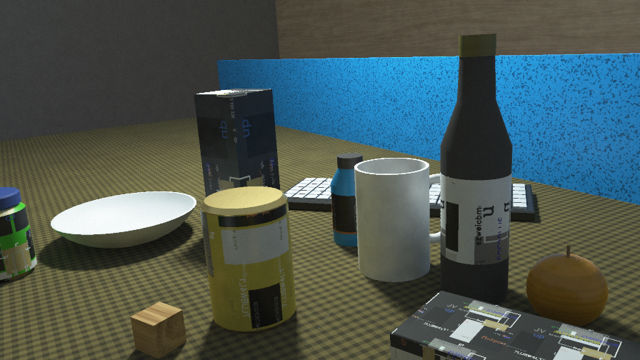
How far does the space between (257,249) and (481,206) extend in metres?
0.188

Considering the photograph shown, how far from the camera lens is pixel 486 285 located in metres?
0.458

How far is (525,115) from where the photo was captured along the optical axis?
830 mm

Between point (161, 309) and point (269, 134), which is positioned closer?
point (161, 309)

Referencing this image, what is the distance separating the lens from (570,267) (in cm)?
40.8

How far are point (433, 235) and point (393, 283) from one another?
73 millimetres

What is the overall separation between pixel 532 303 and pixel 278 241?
21.1 cm

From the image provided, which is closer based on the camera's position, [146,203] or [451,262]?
[451,262]

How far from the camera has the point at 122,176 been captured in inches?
41.45

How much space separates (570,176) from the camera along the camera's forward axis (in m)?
0.781

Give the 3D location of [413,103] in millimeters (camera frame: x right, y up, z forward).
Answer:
(187, 153, 1051)

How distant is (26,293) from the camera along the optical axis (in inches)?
21.42

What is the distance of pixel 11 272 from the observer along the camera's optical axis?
0.573 m

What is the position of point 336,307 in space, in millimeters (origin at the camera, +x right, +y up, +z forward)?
(15, -115, 477)

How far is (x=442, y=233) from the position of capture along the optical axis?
473 millimetres

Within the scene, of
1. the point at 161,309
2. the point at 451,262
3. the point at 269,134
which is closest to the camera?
the point at 161,309

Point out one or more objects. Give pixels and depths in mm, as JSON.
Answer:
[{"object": "bottle", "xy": [476, 181], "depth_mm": 435}, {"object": "block", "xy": [158, 329], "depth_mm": 411}, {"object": "can", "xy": [248, 258], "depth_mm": 422}, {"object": "bowl", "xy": [124, 218], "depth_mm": 747}]

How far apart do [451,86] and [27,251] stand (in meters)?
0.717
